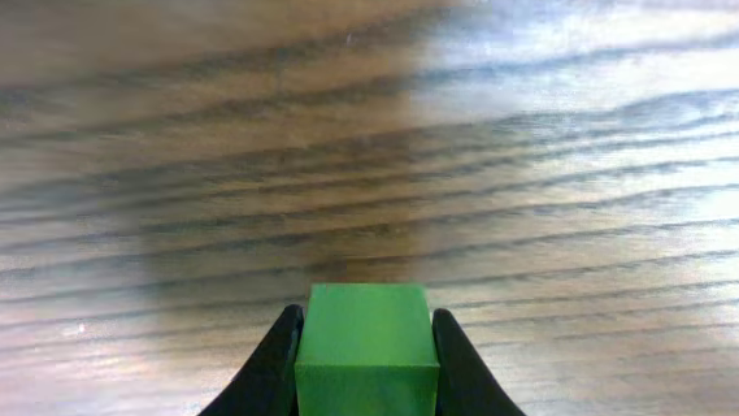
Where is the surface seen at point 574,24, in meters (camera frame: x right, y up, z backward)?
(0.044, 0.039, -0.090)

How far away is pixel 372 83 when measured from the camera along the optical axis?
3.63 inches

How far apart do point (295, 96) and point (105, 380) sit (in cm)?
9.9

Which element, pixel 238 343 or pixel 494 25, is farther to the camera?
pixel 238 343

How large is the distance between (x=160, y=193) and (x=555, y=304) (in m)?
0.107

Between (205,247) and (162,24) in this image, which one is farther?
(205,247)

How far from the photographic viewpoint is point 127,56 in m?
0.087

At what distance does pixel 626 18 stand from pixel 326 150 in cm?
7.0

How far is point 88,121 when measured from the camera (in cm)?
9.2

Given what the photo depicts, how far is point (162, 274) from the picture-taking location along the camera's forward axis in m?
0.108

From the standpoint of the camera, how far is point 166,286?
4.31 inches

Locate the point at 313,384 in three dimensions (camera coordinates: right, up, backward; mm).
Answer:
(-10, -32, -77)

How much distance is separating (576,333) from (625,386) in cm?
3.0

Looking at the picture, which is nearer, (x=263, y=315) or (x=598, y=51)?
(x=598, y=51)

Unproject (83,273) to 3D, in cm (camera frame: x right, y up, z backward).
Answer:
(-7.2, -1.7, -10.7)

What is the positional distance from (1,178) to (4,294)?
1.29 inches

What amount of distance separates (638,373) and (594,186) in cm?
6.8

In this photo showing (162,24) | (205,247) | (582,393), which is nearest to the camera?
(162,24)

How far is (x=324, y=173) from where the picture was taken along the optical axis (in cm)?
10.0

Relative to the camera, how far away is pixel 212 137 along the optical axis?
9.5 centimetres

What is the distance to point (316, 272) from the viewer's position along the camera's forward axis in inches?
4.35

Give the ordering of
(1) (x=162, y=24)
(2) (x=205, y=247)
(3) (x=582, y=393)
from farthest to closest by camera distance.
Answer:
(3) (x=582, y=393)
(2) (x=205, y=247)
(1) (x=162, y=24)

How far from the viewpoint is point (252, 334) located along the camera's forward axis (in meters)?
0.117
